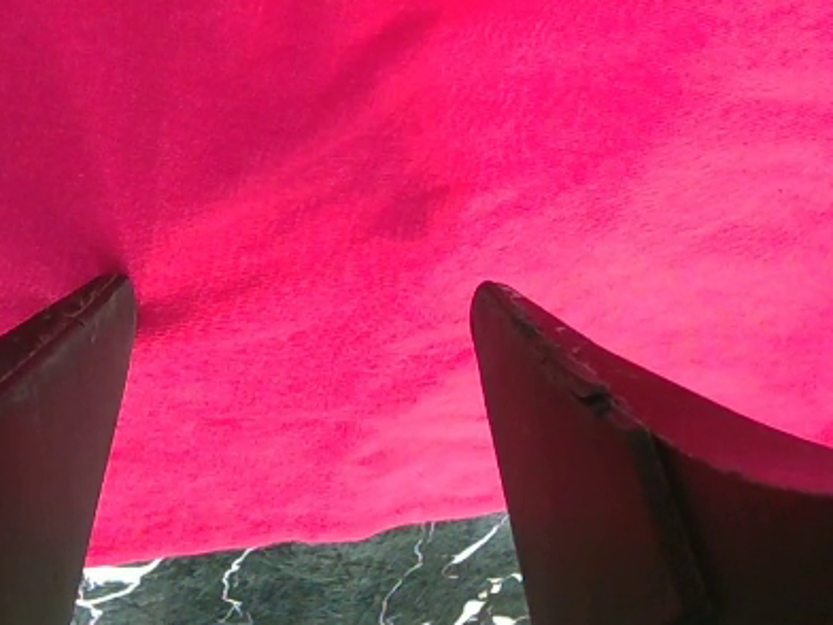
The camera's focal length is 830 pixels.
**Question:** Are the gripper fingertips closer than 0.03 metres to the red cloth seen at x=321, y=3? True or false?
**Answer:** false

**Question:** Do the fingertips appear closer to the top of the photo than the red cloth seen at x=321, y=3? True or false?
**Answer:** false

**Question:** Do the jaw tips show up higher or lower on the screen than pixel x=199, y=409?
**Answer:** higher

